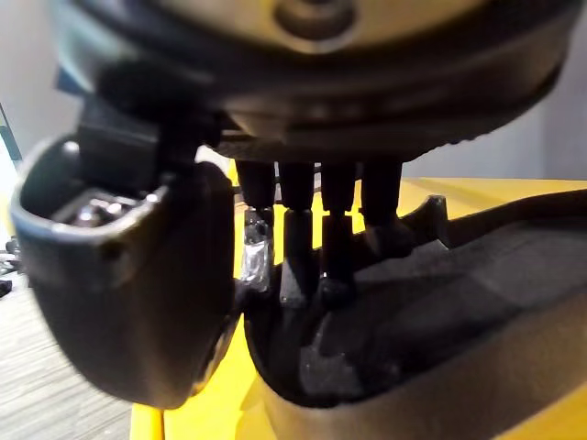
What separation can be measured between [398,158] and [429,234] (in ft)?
0.32

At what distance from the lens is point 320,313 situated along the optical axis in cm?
11.9

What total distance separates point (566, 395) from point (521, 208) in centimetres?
14.4

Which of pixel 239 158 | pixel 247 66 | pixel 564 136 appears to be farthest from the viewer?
pixel 564 136

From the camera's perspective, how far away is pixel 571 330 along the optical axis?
0.09 meters

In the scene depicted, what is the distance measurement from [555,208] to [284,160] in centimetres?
20.9

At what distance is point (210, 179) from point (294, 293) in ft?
0.24

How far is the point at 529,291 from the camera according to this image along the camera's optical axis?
0.13m

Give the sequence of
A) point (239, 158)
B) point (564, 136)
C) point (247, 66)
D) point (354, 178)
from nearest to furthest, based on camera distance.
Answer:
1. point (247, 66)
2. point (239, 158)
3. point (354, 178)
4. point (564, 136)

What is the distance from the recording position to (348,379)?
8.9cm

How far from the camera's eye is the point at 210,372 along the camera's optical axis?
8.2 centimetres

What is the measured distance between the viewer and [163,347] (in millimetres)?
61

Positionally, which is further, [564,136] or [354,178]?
[564,136]

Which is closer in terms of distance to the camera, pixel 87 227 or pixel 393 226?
pixel 87 227

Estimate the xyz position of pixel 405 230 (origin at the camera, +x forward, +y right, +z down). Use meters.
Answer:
(0.126, 0.048, 0.001)

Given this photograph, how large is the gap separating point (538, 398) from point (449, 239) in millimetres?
98

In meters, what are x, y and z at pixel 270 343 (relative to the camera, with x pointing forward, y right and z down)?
(0.107, -0.012, 0.045)

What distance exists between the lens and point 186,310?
0.07 m

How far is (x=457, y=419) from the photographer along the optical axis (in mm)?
78

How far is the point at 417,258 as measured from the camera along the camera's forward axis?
14.9cm

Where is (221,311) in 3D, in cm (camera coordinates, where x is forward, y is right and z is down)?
(8.1, -2.3, 2.5)

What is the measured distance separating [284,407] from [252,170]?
0.270 feet

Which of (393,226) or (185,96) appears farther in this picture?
(393,226)
